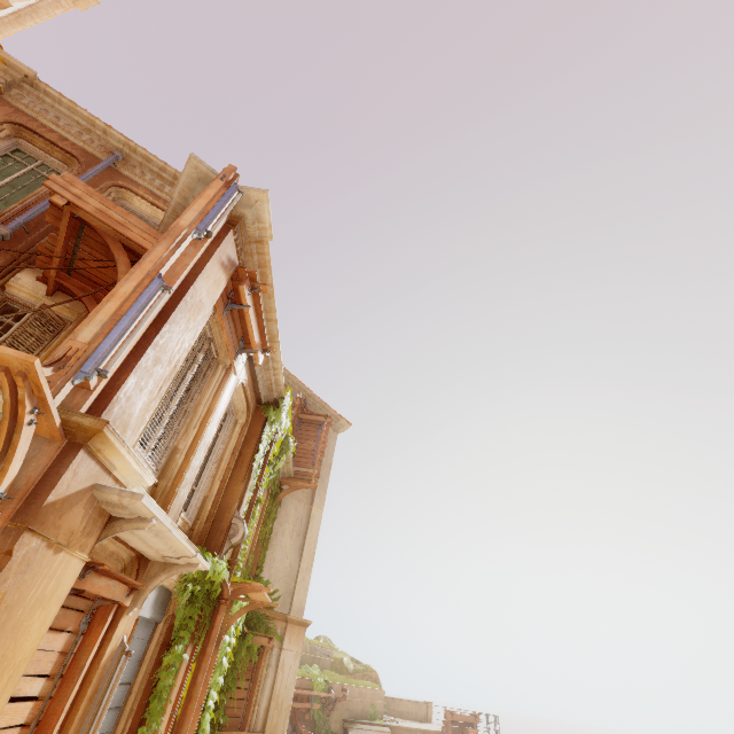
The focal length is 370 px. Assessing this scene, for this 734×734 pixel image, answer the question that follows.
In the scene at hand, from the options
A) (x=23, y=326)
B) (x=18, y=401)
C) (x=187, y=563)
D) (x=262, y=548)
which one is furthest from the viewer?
(x=262, y=548)

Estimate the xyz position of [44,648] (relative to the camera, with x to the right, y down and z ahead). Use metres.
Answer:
(-3.38, 2.95, 3.84)

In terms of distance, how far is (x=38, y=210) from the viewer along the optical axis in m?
7.48

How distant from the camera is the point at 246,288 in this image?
659cm

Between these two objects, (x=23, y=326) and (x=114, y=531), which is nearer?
(x=114, y=531)

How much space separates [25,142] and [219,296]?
23.3 ft

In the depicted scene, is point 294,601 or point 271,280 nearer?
point 271,280

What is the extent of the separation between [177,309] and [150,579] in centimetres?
389

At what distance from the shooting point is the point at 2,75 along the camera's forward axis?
334 inches

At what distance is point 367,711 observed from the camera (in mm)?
20750

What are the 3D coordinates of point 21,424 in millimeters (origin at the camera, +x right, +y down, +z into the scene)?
(-2499, 419, 2652)

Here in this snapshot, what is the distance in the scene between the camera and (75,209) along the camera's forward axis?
557 centimetres

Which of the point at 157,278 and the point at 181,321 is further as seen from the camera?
the point at 181,321

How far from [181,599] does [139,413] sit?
4.38m

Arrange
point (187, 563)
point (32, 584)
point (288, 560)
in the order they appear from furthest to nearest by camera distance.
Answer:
point (288, 560), point (187, 563), point (32, 584)

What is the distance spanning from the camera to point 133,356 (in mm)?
4113

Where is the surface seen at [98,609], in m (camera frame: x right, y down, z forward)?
(-3.38, 3.05, 4.61)

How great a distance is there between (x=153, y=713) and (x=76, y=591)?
366cm

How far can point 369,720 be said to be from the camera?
67.9ft

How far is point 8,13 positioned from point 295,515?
69.8 feet

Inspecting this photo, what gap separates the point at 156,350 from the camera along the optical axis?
441 centimetres

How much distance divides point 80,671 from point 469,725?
26215mm

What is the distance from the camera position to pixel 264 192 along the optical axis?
6051mm
